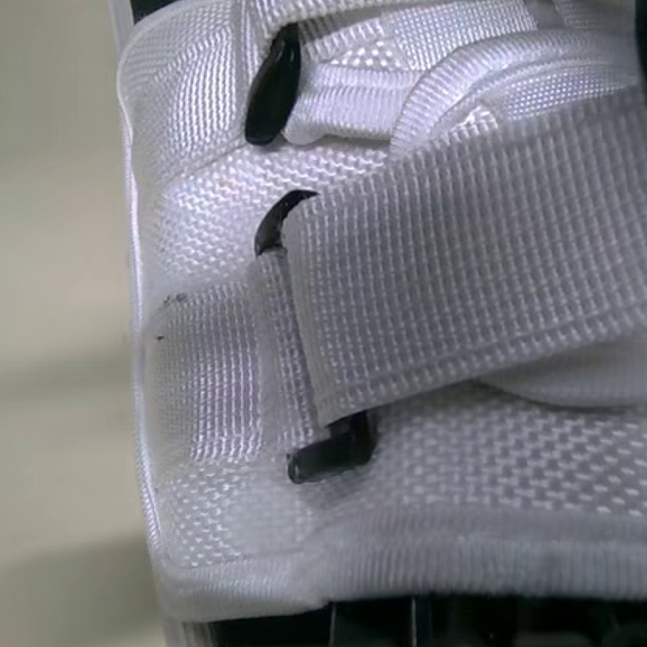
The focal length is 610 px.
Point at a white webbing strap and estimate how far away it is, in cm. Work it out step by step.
Pixel: (538, 238)
Opposite edges: (552, 113), (611, 337)
Apparent size = sqrt((611 - 552)^2 + (337 - 113)^2) = 232 px
Real size: about 2.5 cm
Depth = focal length * real size / apparent size = 610 * 2.5 / 232 = 6.6 cm
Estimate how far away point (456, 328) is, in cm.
6.7
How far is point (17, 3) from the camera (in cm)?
12.9
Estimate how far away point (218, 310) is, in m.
0.076
